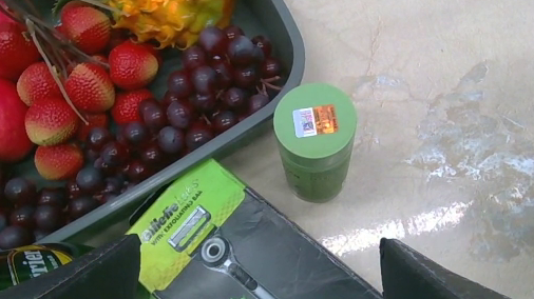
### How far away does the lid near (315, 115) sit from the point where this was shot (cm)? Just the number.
24.3

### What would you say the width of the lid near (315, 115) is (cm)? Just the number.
4.7

